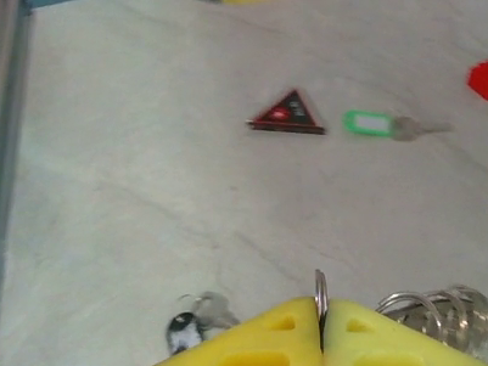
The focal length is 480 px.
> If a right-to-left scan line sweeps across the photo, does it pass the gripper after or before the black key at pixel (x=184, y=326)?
Before.
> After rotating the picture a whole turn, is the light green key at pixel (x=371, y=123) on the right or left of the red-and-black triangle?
Right.
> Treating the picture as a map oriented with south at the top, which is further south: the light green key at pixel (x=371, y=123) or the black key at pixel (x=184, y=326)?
The light green key.
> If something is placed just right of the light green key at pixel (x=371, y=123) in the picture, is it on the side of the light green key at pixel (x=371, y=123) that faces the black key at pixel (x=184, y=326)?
No.
